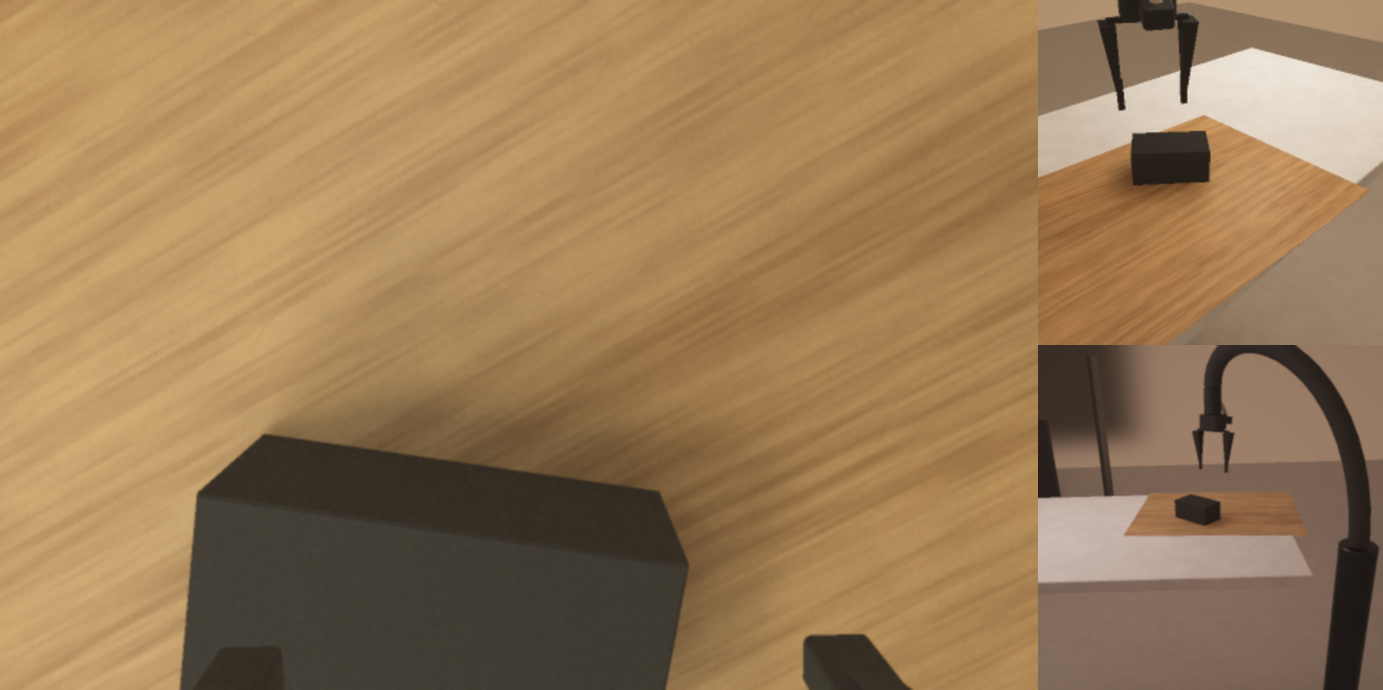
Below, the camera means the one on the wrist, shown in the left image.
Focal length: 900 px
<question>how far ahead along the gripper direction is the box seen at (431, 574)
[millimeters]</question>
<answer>The box seen at (431, 574) lies ahead of the gripper tips, along the gripper axis, by 82 millimeters.</answer>
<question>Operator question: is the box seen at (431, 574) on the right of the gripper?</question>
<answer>No</answer>
